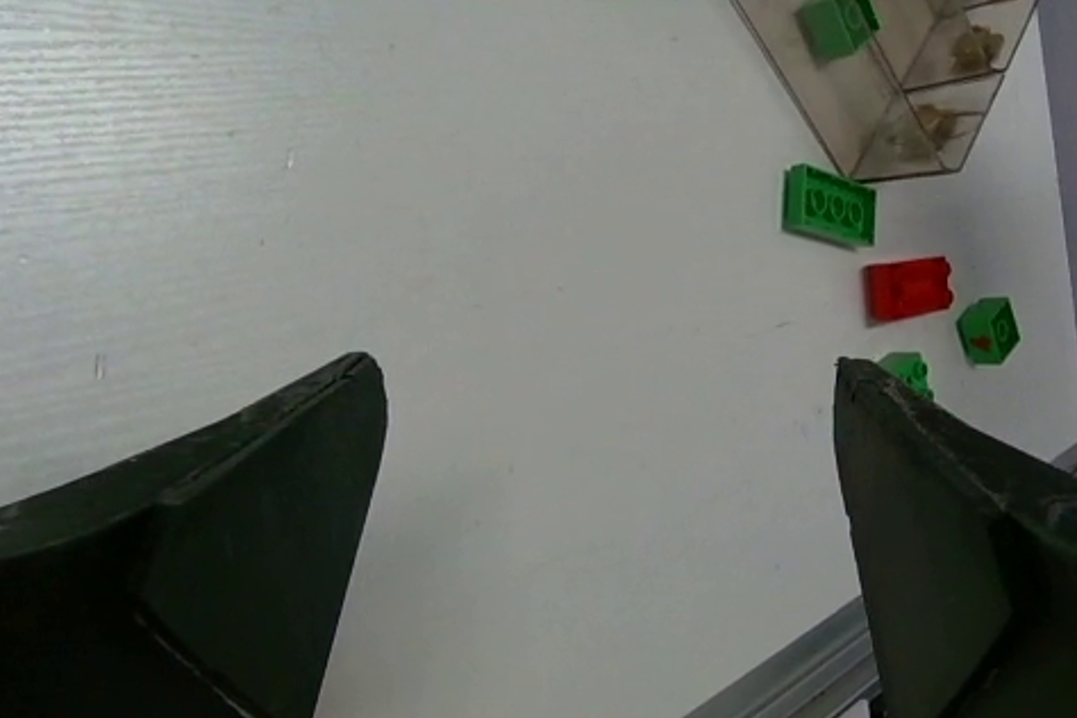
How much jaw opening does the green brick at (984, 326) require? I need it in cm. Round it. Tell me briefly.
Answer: The width across the green brick at (984, 326) works out to 4 centimeters.
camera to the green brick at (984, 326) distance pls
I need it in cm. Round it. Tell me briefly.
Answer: Looking through the camera, the green brick at (984, 326) is about 55 centimeters away.
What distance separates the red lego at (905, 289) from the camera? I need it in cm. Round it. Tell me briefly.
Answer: Along the camera's viewing axis, the red lego at (905, 289) is 49 centimeters out.
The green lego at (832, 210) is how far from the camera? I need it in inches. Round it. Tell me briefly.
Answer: The green lego at (832, 210) has a depth from the camera of 18 inches.
